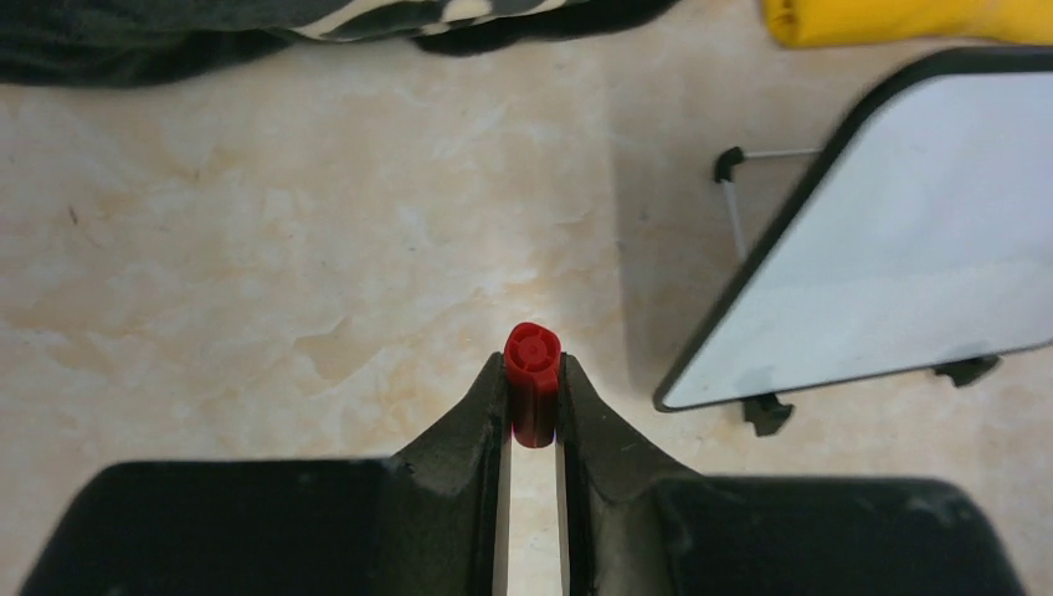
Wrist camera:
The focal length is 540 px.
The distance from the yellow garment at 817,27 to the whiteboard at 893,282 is 197 millimeters.
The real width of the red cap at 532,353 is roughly 11 millimeters.
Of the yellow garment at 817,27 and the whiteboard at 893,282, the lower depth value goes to the whiteboard.
